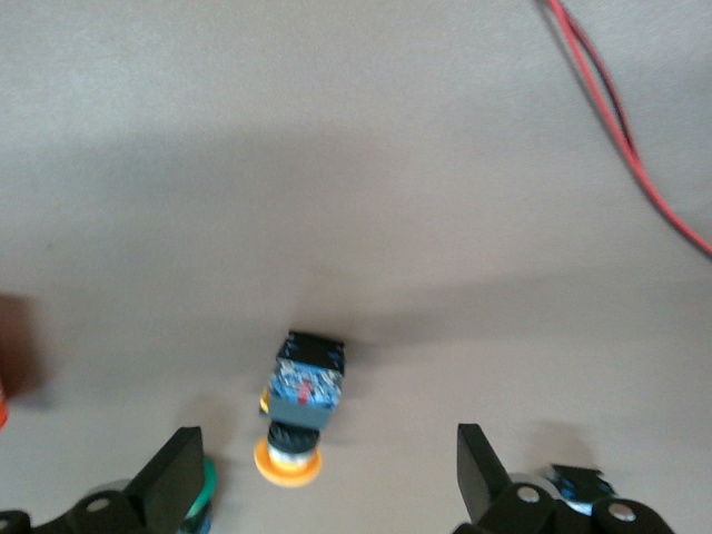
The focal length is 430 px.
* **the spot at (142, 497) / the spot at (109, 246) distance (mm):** 150
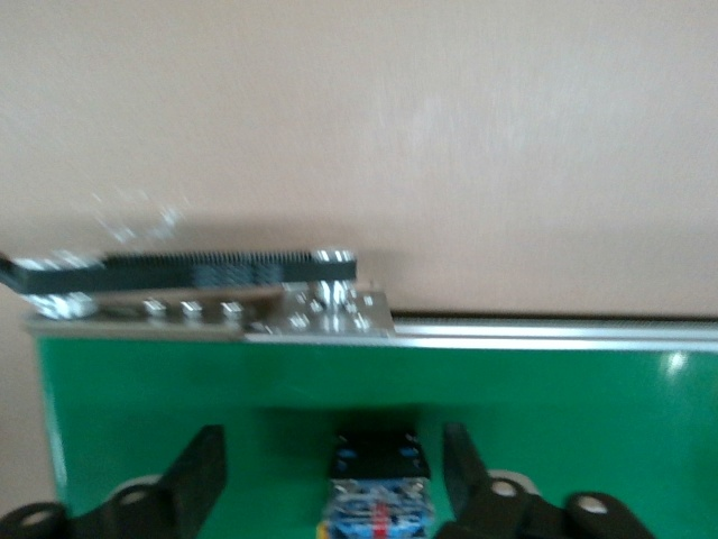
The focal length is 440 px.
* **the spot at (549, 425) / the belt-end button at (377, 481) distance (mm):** 72
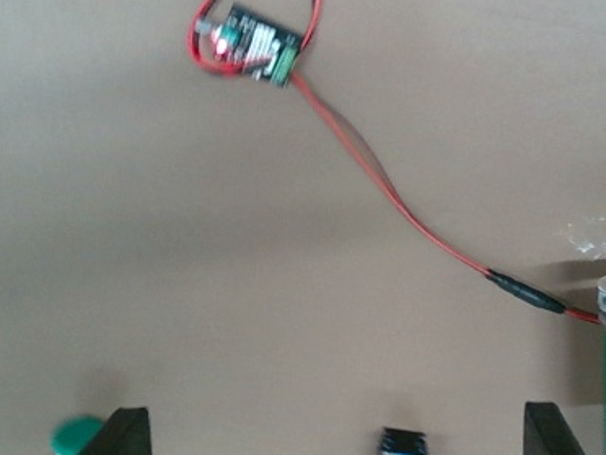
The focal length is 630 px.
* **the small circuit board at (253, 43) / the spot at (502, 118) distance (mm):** 165
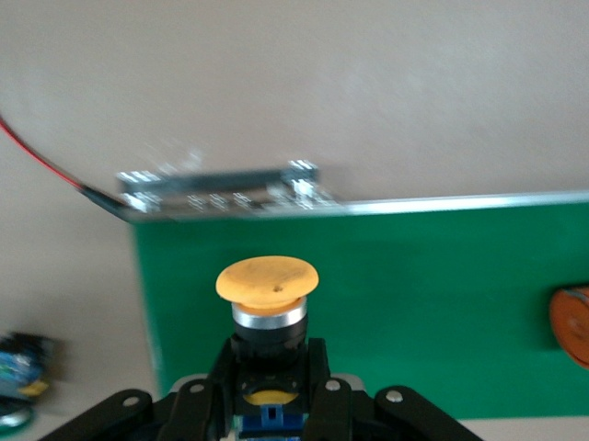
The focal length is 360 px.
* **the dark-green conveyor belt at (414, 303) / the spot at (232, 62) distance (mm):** 209
